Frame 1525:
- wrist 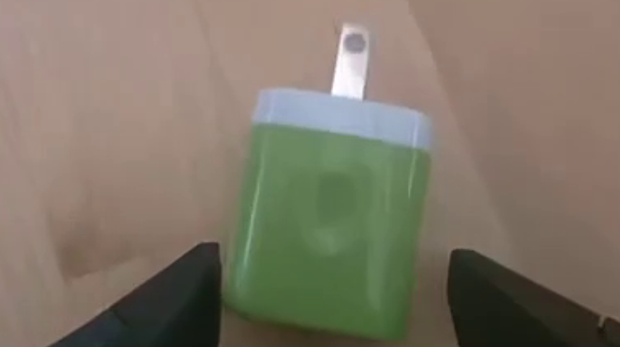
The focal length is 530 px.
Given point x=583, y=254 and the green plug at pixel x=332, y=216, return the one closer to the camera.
the green plug at pixel x=332, y=216
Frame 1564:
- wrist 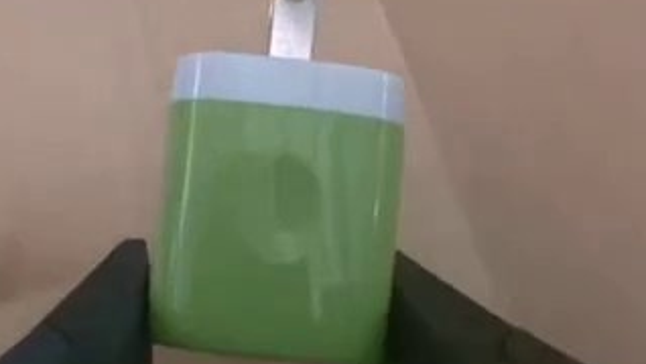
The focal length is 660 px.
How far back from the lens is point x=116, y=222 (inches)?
about 4.8 inches
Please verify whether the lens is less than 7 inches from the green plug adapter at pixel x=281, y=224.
yep
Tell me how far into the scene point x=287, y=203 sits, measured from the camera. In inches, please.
about 3.1 inches
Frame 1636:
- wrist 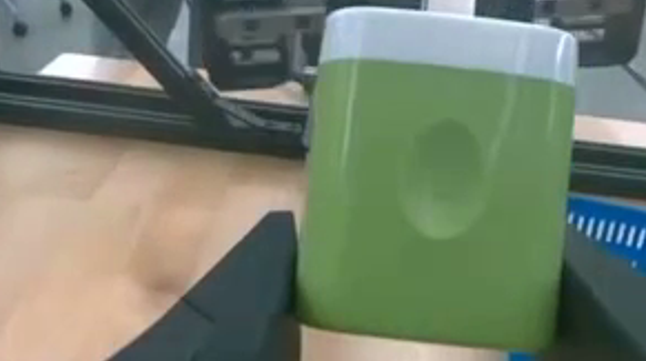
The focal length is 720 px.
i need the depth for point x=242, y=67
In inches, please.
about 11.8 inches
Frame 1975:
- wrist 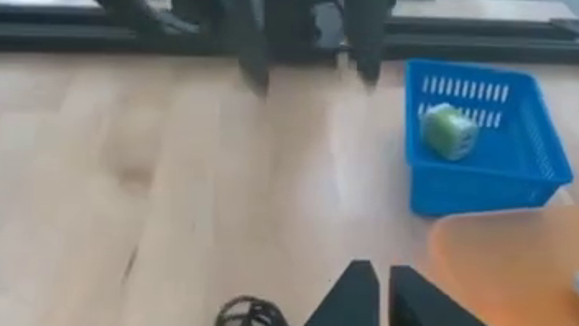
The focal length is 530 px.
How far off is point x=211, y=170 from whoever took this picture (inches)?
about 16.8 inches
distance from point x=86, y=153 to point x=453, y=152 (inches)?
about 11.5 inches
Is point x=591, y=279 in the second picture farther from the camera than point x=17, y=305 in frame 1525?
yep
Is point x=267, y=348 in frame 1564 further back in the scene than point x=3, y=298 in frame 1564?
nope
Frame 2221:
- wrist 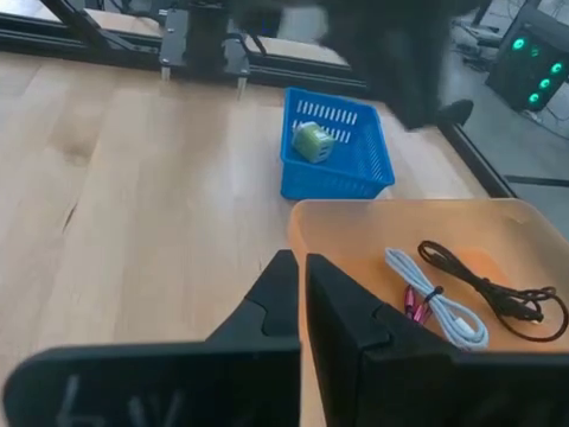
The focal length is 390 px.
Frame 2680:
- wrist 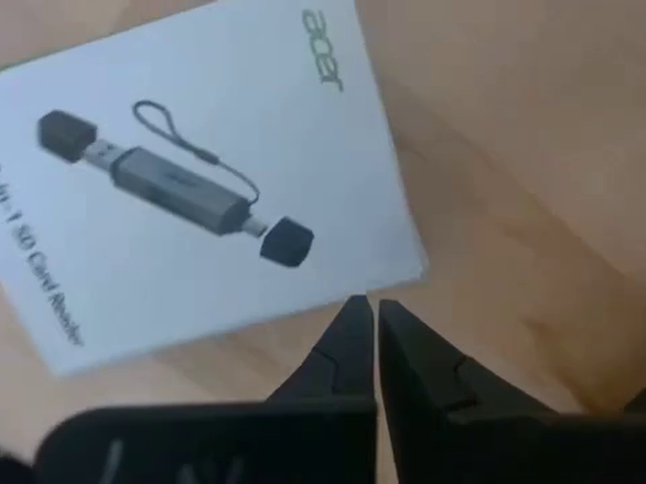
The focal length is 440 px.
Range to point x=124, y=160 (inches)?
about 4.6 inches
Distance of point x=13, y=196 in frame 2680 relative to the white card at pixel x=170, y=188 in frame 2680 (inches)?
about 1.7 inches
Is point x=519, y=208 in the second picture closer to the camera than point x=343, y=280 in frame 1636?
nope
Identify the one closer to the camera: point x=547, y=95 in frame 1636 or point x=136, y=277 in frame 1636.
point x=547, y=95 in frame 1636
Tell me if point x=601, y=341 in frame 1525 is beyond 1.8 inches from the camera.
yep
